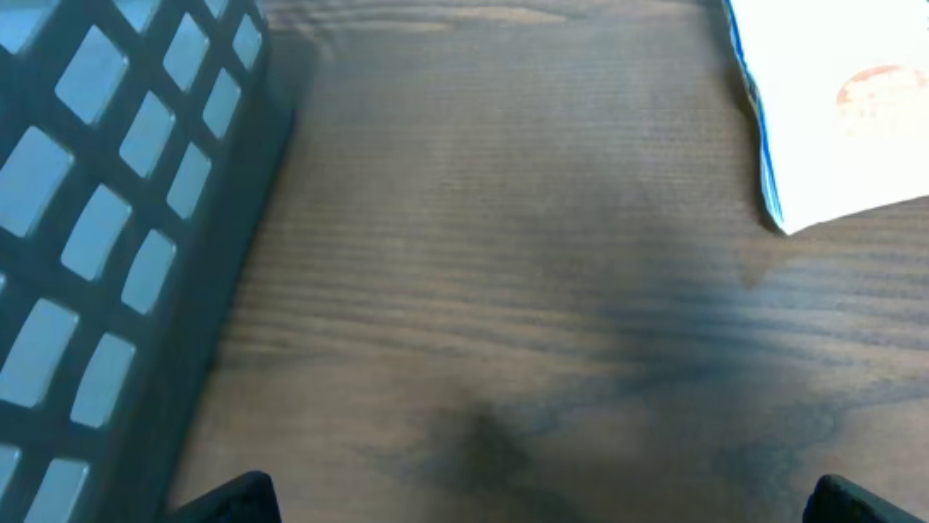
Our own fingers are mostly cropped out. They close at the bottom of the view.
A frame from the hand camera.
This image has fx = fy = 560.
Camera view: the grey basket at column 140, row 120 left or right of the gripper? left
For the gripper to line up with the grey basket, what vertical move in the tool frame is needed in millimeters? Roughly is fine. up: 51
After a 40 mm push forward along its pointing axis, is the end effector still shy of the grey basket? yes
